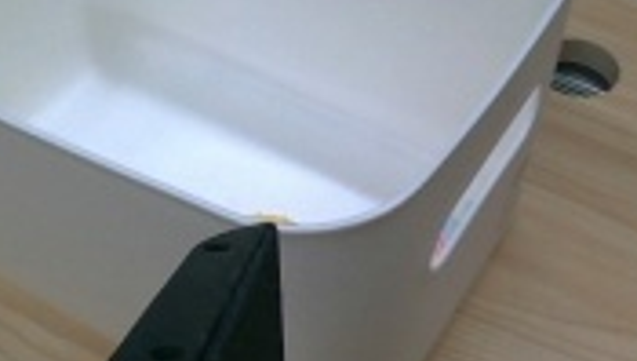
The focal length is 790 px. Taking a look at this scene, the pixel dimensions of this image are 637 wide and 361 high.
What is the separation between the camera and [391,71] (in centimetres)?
38.2

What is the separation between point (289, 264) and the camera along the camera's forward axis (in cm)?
19.7

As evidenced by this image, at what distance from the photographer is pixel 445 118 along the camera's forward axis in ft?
1.235

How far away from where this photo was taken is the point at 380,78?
1.276ft

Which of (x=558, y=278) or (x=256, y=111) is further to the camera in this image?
(x=256, y=111)

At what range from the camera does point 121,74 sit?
0.440m

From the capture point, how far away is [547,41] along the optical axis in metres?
0.249

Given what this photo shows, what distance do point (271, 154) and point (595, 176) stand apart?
16.3 cm

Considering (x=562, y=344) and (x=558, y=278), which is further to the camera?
(x=558, y=278)

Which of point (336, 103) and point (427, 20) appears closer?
point (427, 20)

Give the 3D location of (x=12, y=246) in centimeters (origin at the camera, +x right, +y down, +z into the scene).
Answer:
(-11.1, 2.5, 30.3)

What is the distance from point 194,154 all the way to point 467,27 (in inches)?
5.93

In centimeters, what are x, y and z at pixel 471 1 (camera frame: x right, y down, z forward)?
(6.4, -7.4, 33.2)

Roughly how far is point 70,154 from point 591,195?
10.22 inches

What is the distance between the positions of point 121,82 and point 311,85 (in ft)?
0.334

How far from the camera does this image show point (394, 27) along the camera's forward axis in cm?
36.5

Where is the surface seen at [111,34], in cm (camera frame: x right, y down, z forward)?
(-10.8, -7.6, 44.1)

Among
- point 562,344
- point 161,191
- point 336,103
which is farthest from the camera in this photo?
point 336,103

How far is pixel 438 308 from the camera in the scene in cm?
28.2

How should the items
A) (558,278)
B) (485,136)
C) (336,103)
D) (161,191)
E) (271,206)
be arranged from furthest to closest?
(336,103), (271,206), (558,278), (485,136), (161,191)

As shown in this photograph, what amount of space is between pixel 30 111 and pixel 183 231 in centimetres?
23.9

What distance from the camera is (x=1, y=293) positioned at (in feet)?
1.181

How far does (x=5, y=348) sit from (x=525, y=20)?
0.833ft
